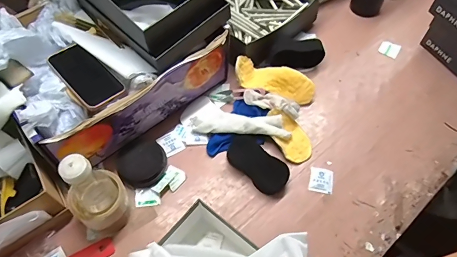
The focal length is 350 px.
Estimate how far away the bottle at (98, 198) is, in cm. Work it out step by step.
Edge pixels: (87, 159), (87, 228)
Real size ≈ 11.1 cm
Size in the image = 228 − 159 = 69 px
Depth = focal length × real size / size in the image = 350 × 11.1 / 69 = 56.3 cm
